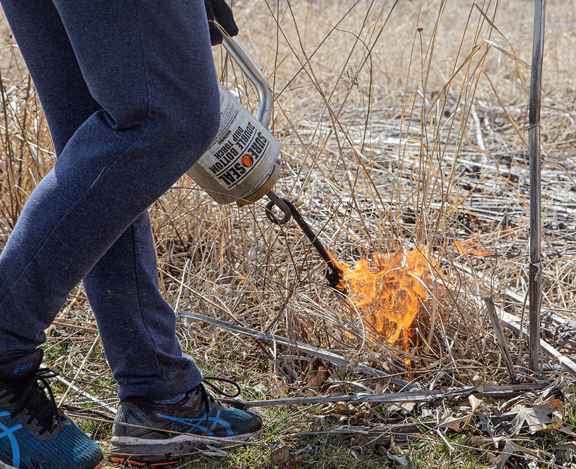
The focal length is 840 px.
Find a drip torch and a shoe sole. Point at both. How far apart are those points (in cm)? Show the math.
Drip torch: at (252, 156), depth ≈ 156.3 cm
Shoe sole: at (166, 448), depth ≈ 153.4 cm
Offset in the image plane ≈ 55.8 cm
Depth offset = 156.3 - 153.4 = 2.9 cm
Total distance = √(offset in the image plane² + depth offset²) = √(55.8² + 2.9²) = 55.9 cm
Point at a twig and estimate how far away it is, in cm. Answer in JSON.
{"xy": [404, 396], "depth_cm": 161.4}
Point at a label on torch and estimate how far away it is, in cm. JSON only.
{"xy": [235, 144], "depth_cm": 153.9}
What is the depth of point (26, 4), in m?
1.327
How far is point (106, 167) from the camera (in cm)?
124.9
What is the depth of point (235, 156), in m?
1.543
